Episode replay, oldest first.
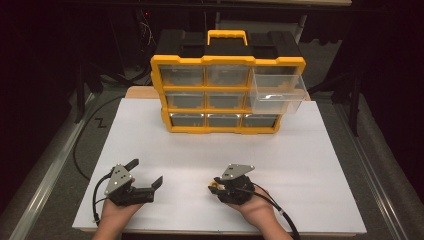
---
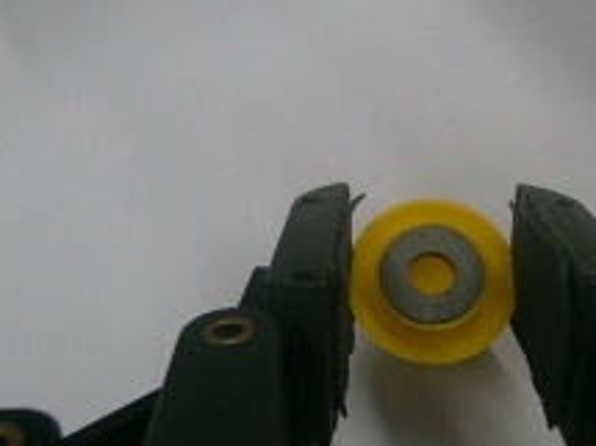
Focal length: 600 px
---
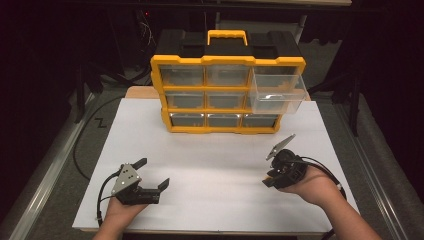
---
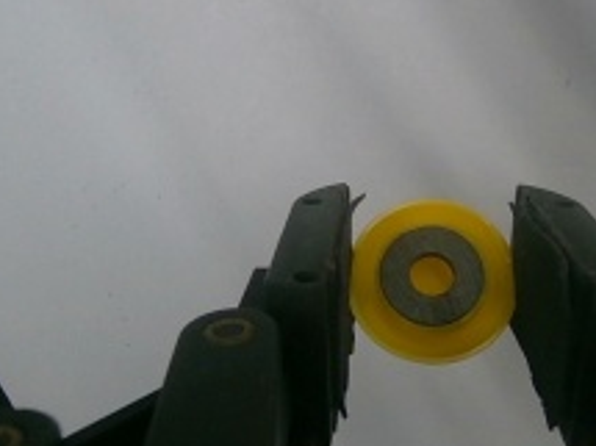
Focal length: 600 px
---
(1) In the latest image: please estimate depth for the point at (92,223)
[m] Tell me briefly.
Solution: That's 0.183m.
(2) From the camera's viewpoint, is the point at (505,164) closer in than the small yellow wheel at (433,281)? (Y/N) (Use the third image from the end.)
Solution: N
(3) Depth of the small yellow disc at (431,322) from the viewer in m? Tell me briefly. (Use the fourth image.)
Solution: Maybe 0.092m.
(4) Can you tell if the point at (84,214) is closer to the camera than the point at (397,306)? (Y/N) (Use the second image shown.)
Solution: N
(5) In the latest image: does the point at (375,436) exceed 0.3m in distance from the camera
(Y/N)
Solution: N
